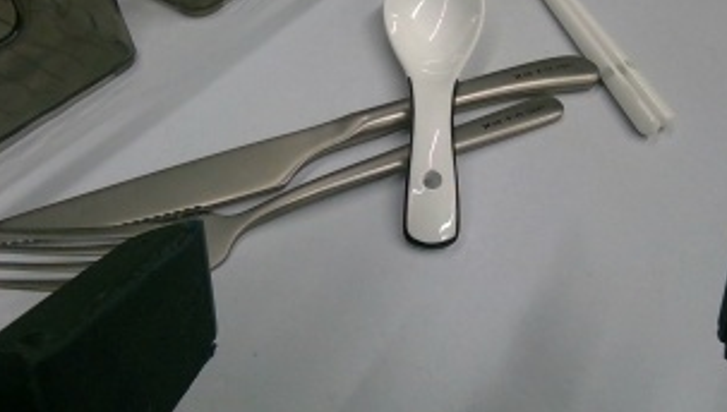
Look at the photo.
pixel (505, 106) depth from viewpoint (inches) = 8.0
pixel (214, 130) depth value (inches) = 7.7
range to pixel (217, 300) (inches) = 6.1
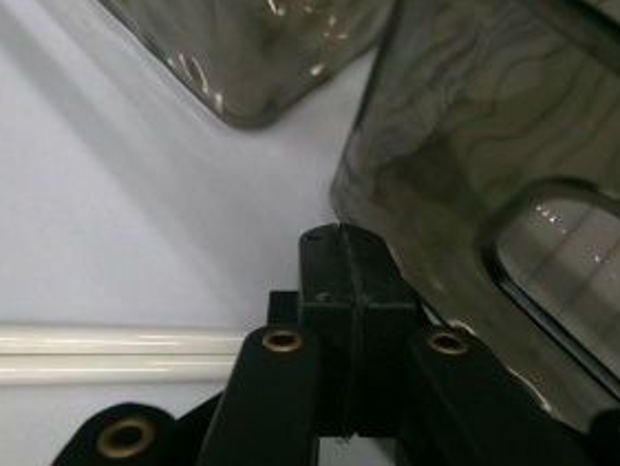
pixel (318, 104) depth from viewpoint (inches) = 5.2
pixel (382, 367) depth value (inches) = 2.9
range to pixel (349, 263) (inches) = 3.2
